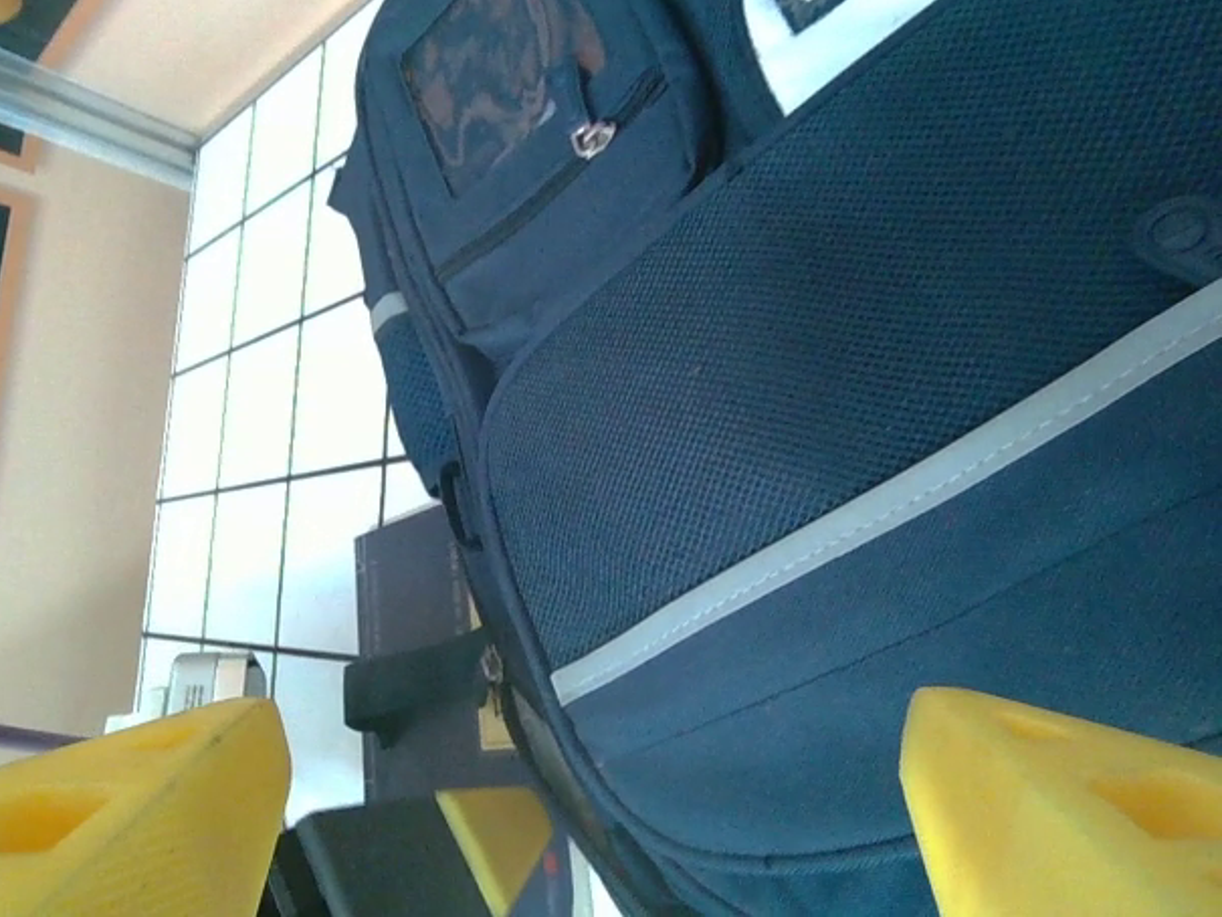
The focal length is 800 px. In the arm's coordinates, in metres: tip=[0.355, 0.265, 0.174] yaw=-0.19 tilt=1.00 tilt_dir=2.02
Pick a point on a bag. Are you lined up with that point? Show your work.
Bag: pixel (855, 431)
Going straight down, the gripper lands at: (905, 701)
Gap right in the picture ≈ -0.004 m
Gap up in the picture ≈ 0.056 m
Picture right, in the arm's axes = (cos(yaw), sin(yaw)) = (cos(-0.19), sin(-0.19)) = (0.982, -0.189)
Picture up, in the arm's axes = (-sin(yaw), cos(yaw)) = (0.189, 0.982)
Move = gap right * picture right + gap up * picture up = -0.004 * (0.982, -0.189) + 0.056 * (0.189, 0.982) = (0.007, 0.056) m
New position = tip + move = (0.355, 0.265) + (0.007, 0.056) = (0.362, 0.321) m
Length of the move = sqrt(0.007^2 + 0.056^2) = 0.056 m
Lined up (within 0.02 m)? 0.056 >= 0.02, so no
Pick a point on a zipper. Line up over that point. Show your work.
Zipper: pixel (590, 138)
Going straight down, the gripper lands at: (905, 701)
Gap right in the picture ≈ -0.081 m
Gap up in the picture ≈ 0.172 m
Picture right, in the arm's axes = (cos(yaw), sin(yaw)) = (cos(-0.19), sin(-0.19)) = (0.982, -0.189)
Picture up, in the arm's axes = (-sin(yaw), cos(yaw)) = (0.189, 0.982)
Move = gap right * picture right + gap up * picture up = -0.081 * (0.982, -0.189) + 0.172 * (0.189, 0.982) = (-0.047, 0.184) m
New position = tip + move = (0.355, 0.265) + (-0.047, 0.184) = (0.308, 0.449) m
Length of the move = sqrt((-0.047)^2 + 0.184^2) = 0.190 m
Lined up before moving (within 0.02 m)? 0.190 >= 0.02, so no
